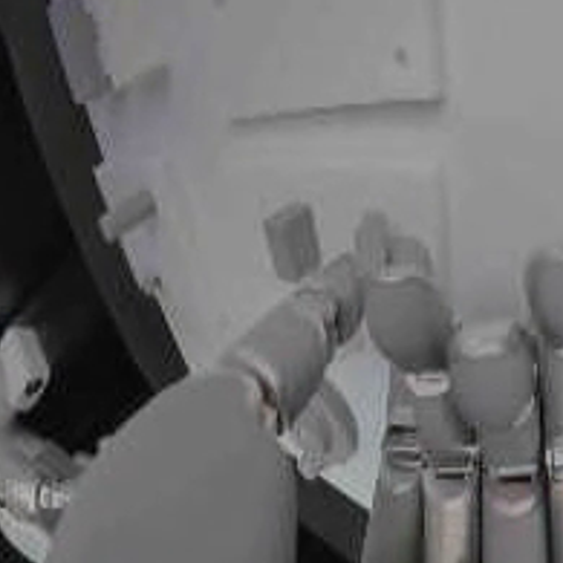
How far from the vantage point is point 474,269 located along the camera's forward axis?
0.12 meters

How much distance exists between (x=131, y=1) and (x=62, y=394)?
1.37 meters

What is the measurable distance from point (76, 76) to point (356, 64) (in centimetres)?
20.2

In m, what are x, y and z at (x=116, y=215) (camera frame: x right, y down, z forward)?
(-0.106, -0.036, 0.246)

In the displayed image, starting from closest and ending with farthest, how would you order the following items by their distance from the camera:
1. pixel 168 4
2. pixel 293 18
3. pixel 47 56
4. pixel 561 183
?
1. pixel 561 183
2. pixel 293 18
3. pixel 168 4
4. pixel 47 56

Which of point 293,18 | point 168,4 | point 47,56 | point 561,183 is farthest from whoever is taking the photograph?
point 47,56

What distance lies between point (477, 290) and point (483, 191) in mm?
29

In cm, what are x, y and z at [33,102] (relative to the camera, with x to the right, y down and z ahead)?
(-35.5, -21.1, 49.6)

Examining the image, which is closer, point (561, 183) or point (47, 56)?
point (561, 183)

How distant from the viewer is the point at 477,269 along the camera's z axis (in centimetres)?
12.0

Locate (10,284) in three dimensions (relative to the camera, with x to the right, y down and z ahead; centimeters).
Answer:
(-88.8, -2.5, 114.3)

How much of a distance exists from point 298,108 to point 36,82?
1.568 ft

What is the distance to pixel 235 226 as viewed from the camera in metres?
0.21

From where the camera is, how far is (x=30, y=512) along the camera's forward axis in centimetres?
25.1

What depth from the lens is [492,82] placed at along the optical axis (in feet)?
0.30

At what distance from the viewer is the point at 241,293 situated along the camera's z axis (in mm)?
246

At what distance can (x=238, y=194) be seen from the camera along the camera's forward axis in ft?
0.64

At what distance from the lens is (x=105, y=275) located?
58.4 cm

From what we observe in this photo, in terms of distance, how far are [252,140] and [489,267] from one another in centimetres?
11.2

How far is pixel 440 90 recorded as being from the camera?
101mm

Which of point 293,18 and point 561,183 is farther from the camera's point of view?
point 293,18

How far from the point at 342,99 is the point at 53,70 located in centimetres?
39.6

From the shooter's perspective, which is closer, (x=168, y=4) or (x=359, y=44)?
(x=359, y=44)
